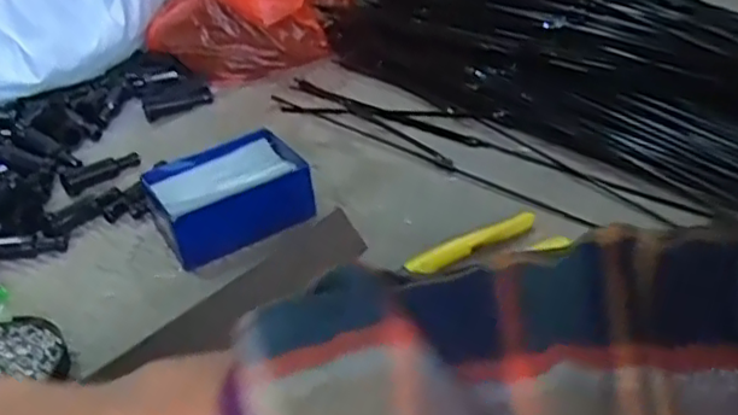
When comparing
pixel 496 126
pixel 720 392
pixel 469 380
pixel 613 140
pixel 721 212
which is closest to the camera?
pixel 720 392

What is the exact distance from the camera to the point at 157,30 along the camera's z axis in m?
0.80

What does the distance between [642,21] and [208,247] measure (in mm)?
428

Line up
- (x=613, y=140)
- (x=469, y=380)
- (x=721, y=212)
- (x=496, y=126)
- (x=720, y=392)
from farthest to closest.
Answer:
(x=496, y=126)
(x=613, y=140)
(x=721, y=212)
(x=469, y=380)
(x=720, y=392)

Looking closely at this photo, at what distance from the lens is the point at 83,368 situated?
46.1 centimetres

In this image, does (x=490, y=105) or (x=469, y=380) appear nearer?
(x=469, y=380)

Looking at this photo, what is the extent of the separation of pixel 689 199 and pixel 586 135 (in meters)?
0.10

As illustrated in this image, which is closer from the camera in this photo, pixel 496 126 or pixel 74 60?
pixel 496 126

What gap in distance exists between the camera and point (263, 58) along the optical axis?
2.628ft

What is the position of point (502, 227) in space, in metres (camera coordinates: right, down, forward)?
(0.092, 0.014, 0.504)

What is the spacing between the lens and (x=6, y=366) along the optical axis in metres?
0.45

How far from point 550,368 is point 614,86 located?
0.41 m

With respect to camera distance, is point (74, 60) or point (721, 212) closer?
point (721, 212)

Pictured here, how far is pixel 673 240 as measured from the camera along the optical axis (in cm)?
28.8

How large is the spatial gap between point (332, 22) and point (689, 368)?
673 millimetres

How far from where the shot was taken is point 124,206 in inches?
23.33

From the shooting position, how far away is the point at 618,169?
1.851 ft

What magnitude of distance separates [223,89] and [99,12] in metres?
0.15

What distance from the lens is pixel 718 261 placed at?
0.891 ft

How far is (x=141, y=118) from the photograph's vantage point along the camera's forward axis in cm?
75.4

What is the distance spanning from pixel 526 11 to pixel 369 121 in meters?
0.19

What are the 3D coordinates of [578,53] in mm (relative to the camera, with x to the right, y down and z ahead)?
(190, -140, 665)

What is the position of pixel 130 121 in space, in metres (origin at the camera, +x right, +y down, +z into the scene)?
(-0.246, -0.089, 0.754)
